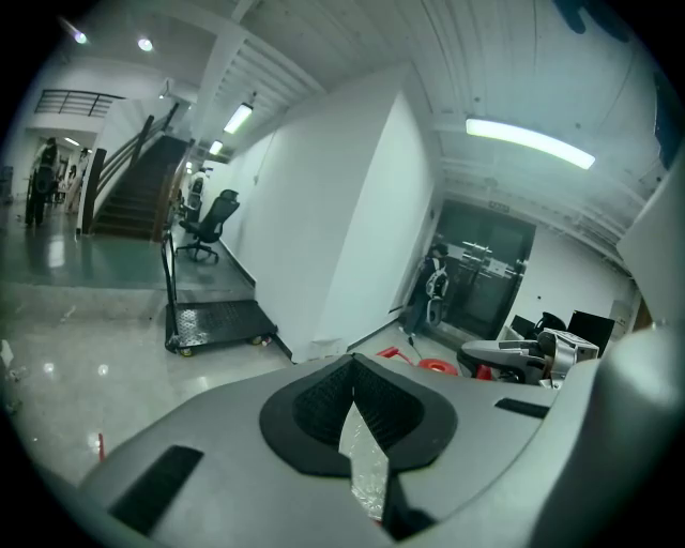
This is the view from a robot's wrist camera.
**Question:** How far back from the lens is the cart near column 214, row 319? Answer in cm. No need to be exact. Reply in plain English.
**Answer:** The depth of the cart near column 214, row 319 is 120 cm.

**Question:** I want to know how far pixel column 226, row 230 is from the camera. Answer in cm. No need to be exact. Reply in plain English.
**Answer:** Along the camera's viewing axis, pixel column 226, row 230 is 277 cm out.

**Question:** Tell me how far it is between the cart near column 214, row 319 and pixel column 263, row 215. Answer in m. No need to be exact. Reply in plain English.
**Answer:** Taking depth into account, the cart near column 214, row 319 and pixel column 263, row 215 are 1.27 m apart.

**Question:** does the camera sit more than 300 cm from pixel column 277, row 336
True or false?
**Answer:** false

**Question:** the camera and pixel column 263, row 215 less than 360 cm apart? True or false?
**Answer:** true

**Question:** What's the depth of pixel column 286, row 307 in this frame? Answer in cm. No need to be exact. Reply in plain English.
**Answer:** Along the camera's viewing axis, pixel column 286, row 307 is 140 cm out.

